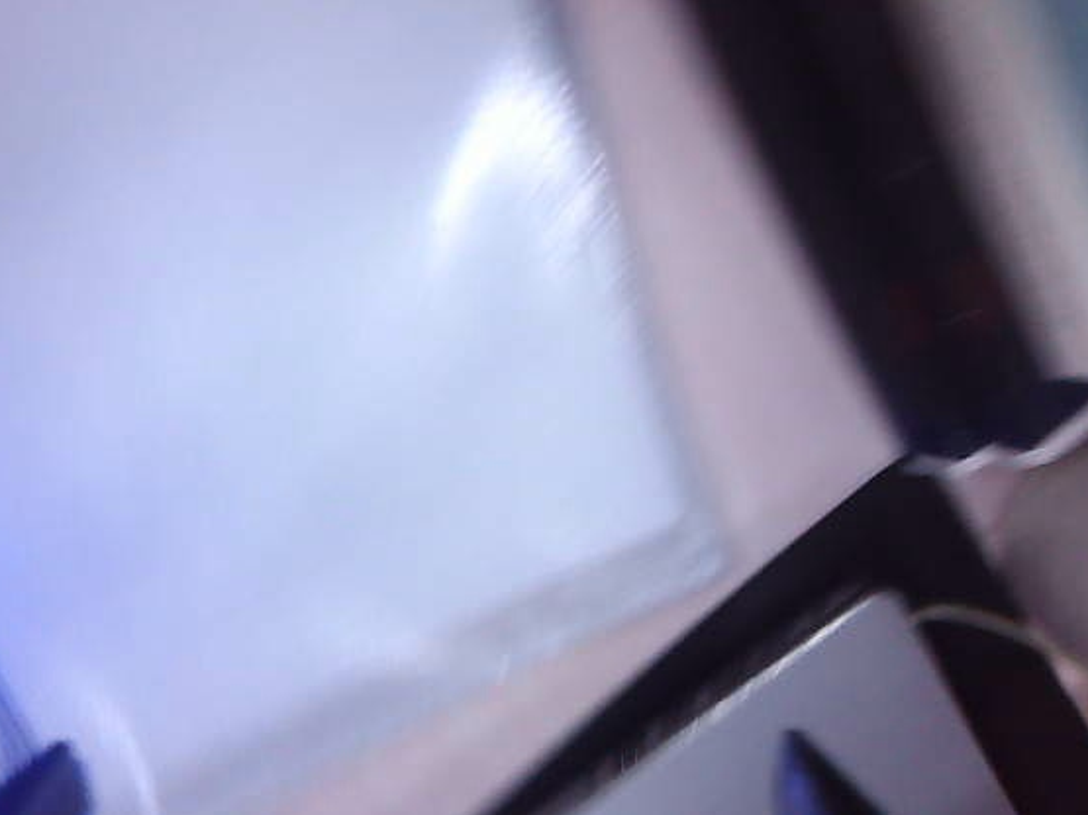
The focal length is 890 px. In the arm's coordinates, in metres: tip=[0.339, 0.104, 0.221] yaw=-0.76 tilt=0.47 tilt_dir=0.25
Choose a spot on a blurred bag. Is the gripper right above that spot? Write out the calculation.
Blurred bag: pixel (279, 383)
Going straight down, the gripper lands at: (343, 425)
Error right in the image ≈ -0.019 m
Error up in the image ≈ 0.013 m
Image right, in the arm's axes = (cos(yaw), sin(yaw)) = (cos(-0.76), sin(-0.76)) = (0.725, -0.689)
Image up, in the arm's axes = (-sin(yaw), cos(yaw)) = (0.689, 0.725)
Move = error right * image right + error up * image up = -0.019 * (0.725, -0.689) + 0.013 * (0.689, 0.725) = (-0.005, 0.023) m
Target = tip + move = (0.339, 0.104) + (-0.005, 0.023) = (0.334, 0.127) m
Distance to move = sqrt((-0.005)^2 + 0.023^2) = 0.024 m
Lined up (within 0.02 m)? 0.024 >= 0.02, so no
